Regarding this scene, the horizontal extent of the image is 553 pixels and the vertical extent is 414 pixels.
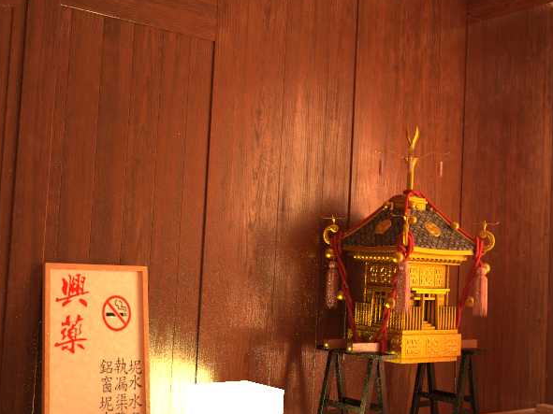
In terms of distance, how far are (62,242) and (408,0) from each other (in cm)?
225

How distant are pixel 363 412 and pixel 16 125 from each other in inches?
71.7

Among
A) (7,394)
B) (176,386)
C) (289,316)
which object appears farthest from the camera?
(289,316)

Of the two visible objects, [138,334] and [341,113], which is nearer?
[138,334]

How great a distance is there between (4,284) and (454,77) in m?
2.64

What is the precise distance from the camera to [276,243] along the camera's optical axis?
3863mm

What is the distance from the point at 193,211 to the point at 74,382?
87cm

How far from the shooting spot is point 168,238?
140 inches

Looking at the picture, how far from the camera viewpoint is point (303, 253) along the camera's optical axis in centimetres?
395

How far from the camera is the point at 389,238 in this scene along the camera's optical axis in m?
3.70

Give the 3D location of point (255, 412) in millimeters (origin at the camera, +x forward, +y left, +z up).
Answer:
(3247, 78, -804)

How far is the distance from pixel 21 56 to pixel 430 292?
199 centimetres

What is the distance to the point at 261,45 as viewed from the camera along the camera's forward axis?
12.6 ft

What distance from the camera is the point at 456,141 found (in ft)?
15.0

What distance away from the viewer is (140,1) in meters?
3.51

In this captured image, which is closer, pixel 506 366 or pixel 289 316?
pixel 289 316

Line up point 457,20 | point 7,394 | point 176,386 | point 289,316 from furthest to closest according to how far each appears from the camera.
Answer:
point 457,20 > point 289,316 > point 176,386 > point 7,394

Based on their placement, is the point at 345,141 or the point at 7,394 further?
the point at 345,141

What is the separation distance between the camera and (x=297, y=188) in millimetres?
3939

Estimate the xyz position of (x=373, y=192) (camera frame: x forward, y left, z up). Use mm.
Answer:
(4212, -499, 77)

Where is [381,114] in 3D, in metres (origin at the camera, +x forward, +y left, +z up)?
(4.25, -0.54, 0.48)

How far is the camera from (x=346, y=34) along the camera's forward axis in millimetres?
4141

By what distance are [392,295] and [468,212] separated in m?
1.18
